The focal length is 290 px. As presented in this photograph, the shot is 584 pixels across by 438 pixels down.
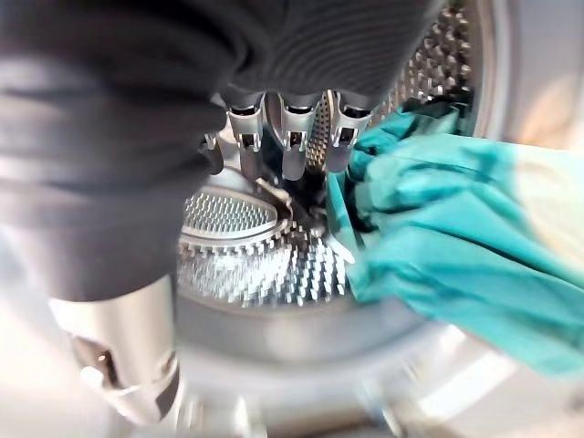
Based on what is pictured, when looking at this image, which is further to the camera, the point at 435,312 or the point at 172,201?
the point at 435,312

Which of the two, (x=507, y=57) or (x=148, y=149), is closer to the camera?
(x=148, y=149)

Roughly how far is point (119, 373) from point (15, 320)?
0.12m

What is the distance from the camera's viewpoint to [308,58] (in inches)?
2.63

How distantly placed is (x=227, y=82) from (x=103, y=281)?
51 millimetres

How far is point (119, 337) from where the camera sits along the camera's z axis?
0.07m

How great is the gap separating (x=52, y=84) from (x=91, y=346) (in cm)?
5.5

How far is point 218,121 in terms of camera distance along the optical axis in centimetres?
6.3

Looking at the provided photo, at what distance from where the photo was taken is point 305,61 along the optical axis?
6.8cm

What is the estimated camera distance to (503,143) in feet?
0.73

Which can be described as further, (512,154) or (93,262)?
(512,154)

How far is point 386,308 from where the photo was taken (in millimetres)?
243

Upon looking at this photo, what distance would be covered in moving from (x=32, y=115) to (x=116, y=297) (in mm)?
39

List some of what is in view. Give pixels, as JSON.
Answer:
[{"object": "perforated steel drum wall", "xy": [247, 256]}, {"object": "cloth", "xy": [456, 265]}]

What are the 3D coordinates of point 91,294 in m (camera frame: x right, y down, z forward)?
(-0.041, 0.013, 0.063)

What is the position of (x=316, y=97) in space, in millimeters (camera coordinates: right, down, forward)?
(14, -48, 100)

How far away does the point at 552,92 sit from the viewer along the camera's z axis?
0.20 meters

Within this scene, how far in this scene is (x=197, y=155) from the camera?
6.2cm
